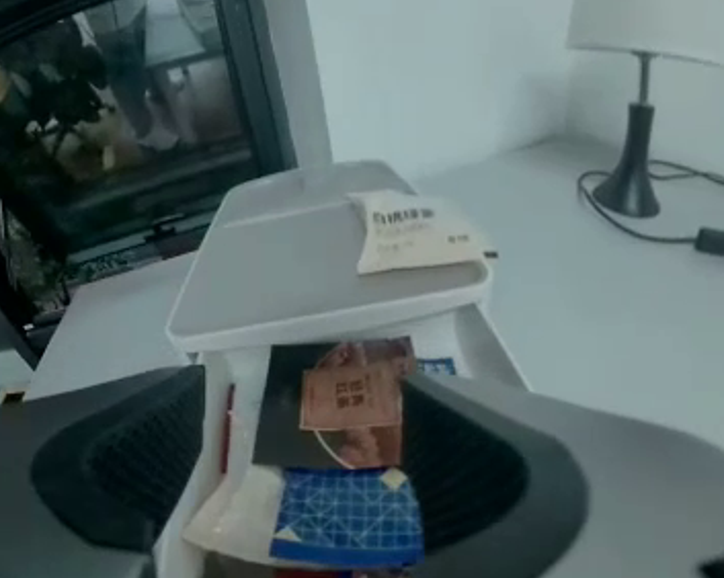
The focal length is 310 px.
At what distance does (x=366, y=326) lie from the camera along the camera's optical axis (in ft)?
0.564

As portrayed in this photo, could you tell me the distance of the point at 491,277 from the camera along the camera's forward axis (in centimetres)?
17.9

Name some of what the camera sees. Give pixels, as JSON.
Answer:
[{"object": "blue packet", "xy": [349, 517]}]

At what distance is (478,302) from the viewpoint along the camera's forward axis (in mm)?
179

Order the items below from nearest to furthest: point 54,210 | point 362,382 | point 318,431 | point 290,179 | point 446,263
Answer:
1. point 318,431
2. point 362,382
3. point 446,263
4. point 290,179
5. point 54,210

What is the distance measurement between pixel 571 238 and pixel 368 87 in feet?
1.085

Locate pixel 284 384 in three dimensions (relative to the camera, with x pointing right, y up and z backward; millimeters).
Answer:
(-42, -55, -172)

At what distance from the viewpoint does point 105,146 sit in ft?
1.998

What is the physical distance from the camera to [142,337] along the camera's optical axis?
0.893 feet

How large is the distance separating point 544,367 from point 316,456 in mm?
177

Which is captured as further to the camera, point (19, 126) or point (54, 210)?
point (54, 210)

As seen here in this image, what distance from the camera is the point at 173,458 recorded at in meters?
0.073

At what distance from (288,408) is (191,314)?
0.266ft

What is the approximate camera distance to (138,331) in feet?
0.913

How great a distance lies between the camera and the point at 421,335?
0.197 meters

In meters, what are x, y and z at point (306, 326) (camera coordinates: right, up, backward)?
(-0.029, -0.021, -0.165)

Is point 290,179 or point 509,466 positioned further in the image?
point 290,179

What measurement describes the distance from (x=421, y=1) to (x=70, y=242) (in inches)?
46.72
